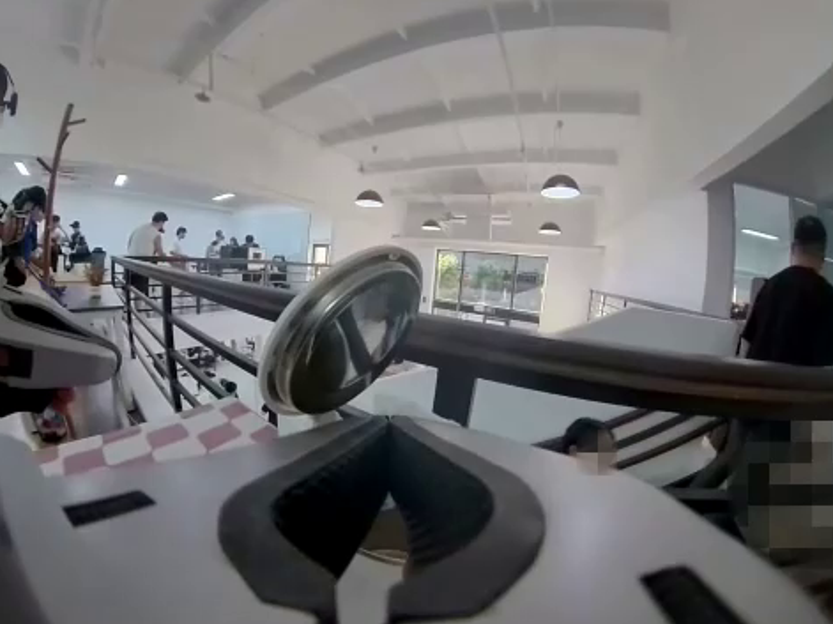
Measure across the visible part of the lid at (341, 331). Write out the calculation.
True size ≈ 12.3 cm
Opposite edges: (267, 406), (414, 259)
Size in pixels = sqrt((414 - 267)^2 + (406 - 259)^2) = 208 px
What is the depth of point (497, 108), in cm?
339.1
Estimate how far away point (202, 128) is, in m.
3.504
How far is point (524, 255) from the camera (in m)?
5.477
